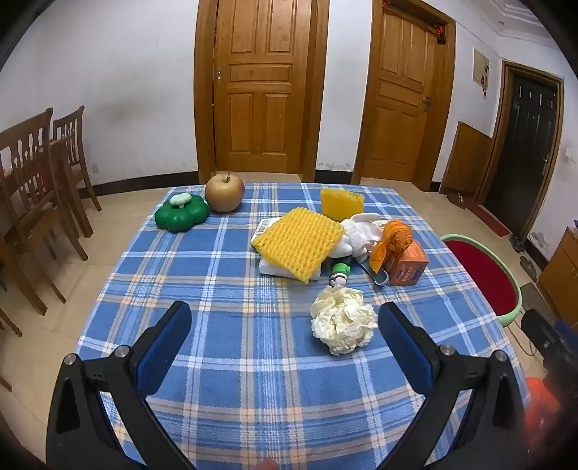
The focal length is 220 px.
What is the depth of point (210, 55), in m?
1.226
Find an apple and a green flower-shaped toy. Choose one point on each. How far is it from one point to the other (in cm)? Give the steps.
Apple: pixel (225, 193), depth: about 34.6 cm
Green flower-shaped toy: pixel (182, 213), depth: about 32.3 cm
Difference in the image plane: about 7.2 cm
Depth difference = 34.6 - 32.3 = 2.3 cm
Distance = sqrt(difference in the image plane^2 + depth difference^2) = sqrt(7.2^2 + 2.3^2) = 7.6 cm
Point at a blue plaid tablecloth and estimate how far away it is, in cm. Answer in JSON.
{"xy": [231, 362], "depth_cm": 17.3}
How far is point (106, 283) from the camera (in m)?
0.221
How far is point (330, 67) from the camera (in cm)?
128.9
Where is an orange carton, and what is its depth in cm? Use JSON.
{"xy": [406, 268], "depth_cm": 24.0}
